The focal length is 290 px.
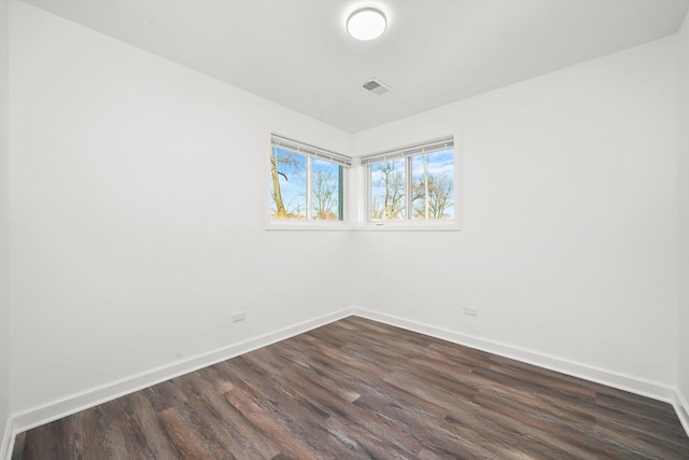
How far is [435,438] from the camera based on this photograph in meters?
1.57

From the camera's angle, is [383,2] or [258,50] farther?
[258,50]

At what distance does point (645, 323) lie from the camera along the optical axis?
2.00 m

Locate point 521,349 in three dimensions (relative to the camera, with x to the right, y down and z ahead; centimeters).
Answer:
(154, 104, 249)

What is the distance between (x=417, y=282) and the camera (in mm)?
3223

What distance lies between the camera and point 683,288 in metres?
1.81

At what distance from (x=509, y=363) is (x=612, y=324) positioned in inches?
31.0

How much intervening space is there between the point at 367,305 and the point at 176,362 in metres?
2.20

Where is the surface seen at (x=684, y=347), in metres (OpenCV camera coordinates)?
(2.11, 0.73, 1.78)

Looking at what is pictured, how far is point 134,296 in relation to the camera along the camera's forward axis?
2.06 meters

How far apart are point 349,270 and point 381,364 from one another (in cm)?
155

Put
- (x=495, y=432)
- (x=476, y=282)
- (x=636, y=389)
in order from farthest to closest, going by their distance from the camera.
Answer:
(x=476, y=282) > (x=636, y=389) > (x=495, y=432)

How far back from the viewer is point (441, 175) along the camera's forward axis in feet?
10.7

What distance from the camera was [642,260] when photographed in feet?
6.60

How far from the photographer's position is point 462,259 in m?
2.87

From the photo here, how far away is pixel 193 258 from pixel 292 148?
160 cm

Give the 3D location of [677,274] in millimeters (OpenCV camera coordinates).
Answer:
(2202, 292, 1892)

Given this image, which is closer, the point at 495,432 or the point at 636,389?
the point at 495,432

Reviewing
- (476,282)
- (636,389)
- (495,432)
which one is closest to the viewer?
(495,432)

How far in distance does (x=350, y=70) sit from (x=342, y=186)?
1.73 meters

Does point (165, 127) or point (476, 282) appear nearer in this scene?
point (165, 127)

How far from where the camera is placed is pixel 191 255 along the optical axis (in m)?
2.34

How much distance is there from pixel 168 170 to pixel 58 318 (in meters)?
1.17
